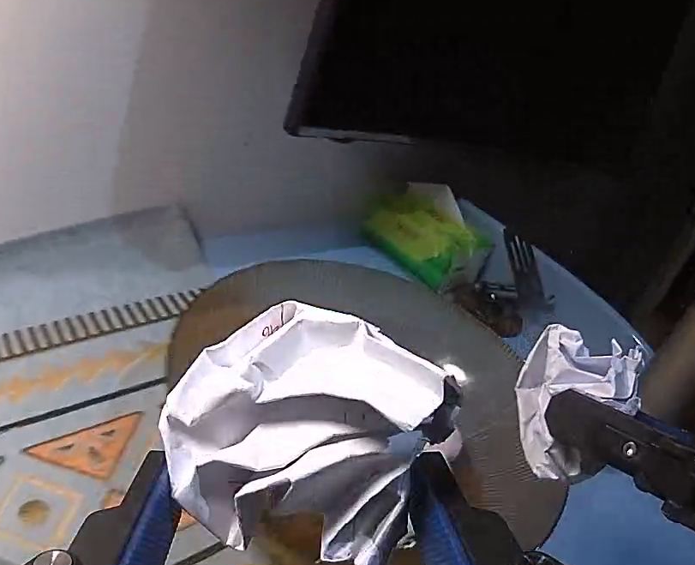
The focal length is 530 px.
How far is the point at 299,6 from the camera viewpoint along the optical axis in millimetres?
444

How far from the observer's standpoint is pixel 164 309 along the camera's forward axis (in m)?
0.421

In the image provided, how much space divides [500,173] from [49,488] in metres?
0.816

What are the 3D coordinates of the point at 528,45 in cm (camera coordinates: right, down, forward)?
(20.4, -26.4, 52.0)

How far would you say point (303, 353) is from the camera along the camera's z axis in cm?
10.9

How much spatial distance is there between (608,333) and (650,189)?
105.7cm

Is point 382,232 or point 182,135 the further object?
point 382,232

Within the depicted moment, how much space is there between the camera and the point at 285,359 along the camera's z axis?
4.21 inches

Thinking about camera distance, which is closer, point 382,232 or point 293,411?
point 293,411

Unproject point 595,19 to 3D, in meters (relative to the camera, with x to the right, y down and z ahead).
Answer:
(0.335, -0.352, 0.584)

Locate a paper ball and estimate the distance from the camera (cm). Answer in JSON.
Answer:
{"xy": [305, 431], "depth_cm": 10.0}

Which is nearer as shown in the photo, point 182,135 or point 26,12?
point 26,12

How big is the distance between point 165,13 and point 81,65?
79 millimetres

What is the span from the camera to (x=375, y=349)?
109 mm

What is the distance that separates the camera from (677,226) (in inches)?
63.53

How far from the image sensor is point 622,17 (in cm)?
62.9

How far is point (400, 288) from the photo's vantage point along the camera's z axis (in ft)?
1.433

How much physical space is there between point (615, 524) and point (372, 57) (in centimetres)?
44.3
